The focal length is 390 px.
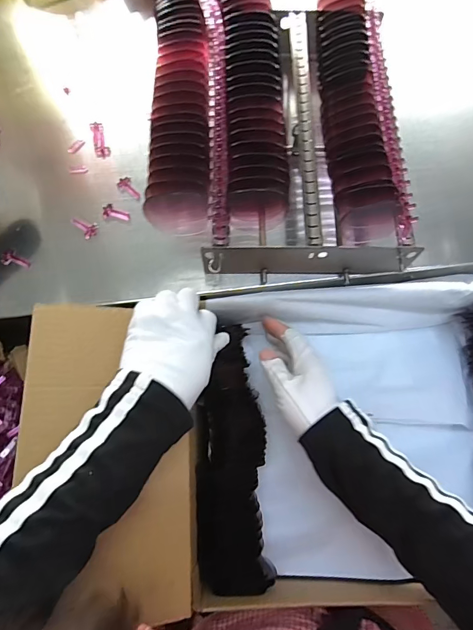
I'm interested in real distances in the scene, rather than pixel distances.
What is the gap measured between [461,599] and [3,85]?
85.2cm

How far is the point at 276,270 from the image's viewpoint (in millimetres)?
416

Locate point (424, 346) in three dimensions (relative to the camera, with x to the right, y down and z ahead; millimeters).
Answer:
(229, 37, 472)

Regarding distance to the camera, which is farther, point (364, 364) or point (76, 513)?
point (364, 364)

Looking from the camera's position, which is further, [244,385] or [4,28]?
[4,28]

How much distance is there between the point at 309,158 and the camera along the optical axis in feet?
1.26

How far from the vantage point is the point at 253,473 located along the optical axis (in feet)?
1.35

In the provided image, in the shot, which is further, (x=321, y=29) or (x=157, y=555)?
(x=321, y=29)

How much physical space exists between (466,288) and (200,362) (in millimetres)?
297

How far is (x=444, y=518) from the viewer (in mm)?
317

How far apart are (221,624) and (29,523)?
24.1cm

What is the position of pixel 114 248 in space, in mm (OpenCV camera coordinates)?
(-252, -139, 813)

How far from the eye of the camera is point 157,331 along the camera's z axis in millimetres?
349

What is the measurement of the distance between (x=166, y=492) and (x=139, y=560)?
0.184 feet

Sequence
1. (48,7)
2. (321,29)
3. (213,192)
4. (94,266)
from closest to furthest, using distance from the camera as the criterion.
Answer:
(213,192)
(321,29)
(48,7)
(94,266)

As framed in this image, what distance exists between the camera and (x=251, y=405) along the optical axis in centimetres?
43.0

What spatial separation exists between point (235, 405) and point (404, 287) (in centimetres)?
22.5

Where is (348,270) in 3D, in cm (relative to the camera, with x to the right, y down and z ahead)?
(11.8, -4.7, 40.4)

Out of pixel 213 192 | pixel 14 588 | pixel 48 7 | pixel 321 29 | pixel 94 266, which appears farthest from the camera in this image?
pixel 94 266

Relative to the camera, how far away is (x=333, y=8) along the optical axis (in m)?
0.40

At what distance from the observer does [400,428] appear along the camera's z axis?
0.44 meters

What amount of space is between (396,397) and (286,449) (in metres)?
0.14

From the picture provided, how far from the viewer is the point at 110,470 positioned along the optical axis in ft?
0.95
